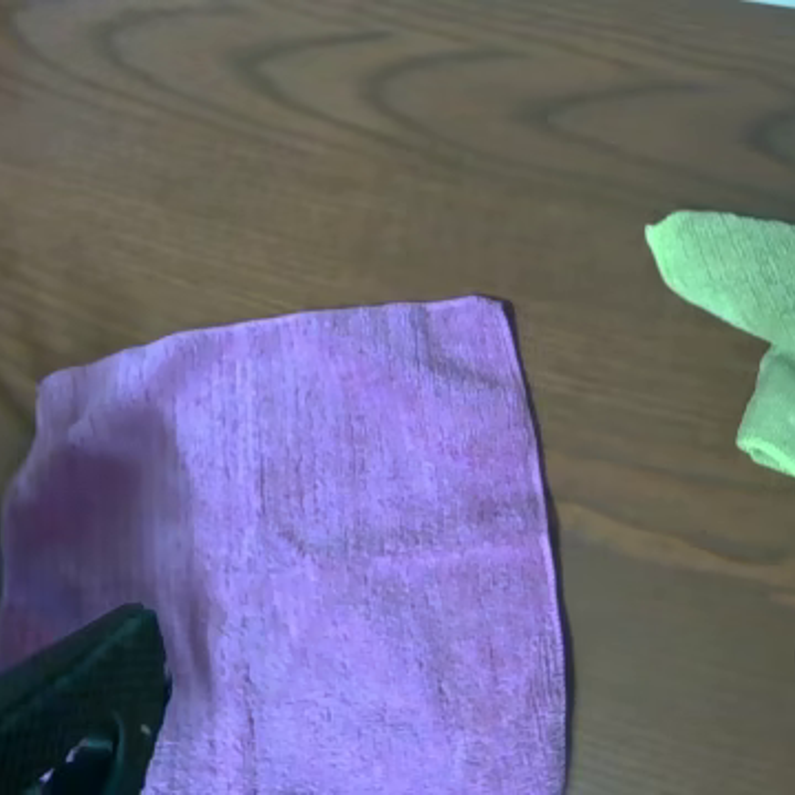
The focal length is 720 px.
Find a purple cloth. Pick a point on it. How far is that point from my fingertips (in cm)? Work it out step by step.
Where the fingertips would meet: pixel (469, 657), depth ≈ 9.5 cm
Purple cloth: pixel (279, 484), depth ≈ 39.9 cm
Forward = object depth - fingertip depth = 39.9 - 9.5 = 30.4 cm
Right of the fingertips ≈ -10.6 cm
Down from the fingertips ≈ 1.6 cm
Total distance = sqrt(forward^2 + right^2 + down^2) = sqrt(30.4^2 + (-10.6)^2 + 1.6^2) = 32.2 cm
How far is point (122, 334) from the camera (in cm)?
43.7
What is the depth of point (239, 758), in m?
0.366
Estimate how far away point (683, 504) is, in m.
0.375
